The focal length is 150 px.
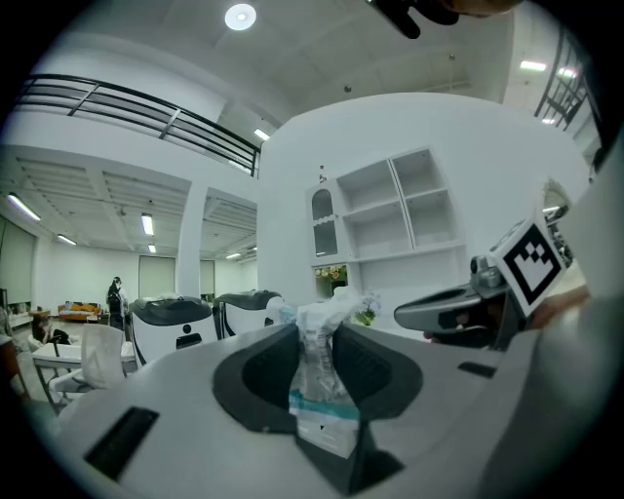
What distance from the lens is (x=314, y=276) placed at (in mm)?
1078

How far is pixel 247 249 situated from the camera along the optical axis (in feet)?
17.534

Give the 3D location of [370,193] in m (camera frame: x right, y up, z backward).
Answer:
(0.466, 0.459, -1.115)

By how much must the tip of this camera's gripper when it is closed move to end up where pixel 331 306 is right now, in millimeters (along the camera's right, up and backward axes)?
(6, 11, 5)

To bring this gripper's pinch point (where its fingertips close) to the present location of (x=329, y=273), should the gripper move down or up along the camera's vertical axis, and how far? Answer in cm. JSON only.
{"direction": "down", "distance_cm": 10.8}

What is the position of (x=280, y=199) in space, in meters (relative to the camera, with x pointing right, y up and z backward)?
(-0.426, 0.653, -1.830)

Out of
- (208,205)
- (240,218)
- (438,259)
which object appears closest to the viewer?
(438,259)

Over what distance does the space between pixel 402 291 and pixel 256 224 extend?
2.024m

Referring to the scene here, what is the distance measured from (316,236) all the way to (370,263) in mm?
466

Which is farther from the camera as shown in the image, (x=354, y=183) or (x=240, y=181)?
(x=240, y=181)

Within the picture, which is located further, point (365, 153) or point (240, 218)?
point (240, 218)

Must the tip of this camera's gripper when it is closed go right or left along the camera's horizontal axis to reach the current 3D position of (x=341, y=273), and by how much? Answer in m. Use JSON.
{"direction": "right", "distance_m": 0.183}

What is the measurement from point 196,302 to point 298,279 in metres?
0.953

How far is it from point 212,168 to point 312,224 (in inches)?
66.99

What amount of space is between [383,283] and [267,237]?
150.3cm

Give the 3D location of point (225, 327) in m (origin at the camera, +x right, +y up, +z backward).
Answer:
(-0.732, -0.661, -1.039)

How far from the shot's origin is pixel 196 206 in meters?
1.446

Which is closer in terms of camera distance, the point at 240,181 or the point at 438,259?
the point at 438,259

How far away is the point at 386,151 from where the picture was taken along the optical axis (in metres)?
1.025

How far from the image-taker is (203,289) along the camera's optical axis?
5.654 m

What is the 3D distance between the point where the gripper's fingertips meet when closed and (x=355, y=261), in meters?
0.909

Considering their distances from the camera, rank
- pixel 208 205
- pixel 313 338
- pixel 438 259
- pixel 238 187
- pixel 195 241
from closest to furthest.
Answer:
pixel 313 338
pixel 438 259
pixel 195 241
pixel 238 187
pixel 208 205

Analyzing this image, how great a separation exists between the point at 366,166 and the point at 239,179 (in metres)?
1.861

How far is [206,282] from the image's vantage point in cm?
581.4

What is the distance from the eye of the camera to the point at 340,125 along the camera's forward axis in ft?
4.421

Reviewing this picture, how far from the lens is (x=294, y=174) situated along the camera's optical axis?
1.705m

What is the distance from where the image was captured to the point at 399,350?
0.197 ft
